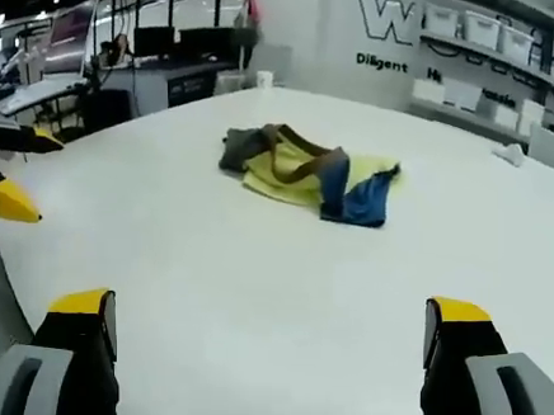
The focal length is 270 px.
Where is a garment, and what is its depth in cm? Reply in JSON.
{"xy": [343, 184], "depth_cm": 32.0}
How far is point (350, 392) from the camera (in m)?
0.139
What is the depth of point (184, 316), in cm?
19.5
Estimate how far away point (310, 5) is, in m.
2.180
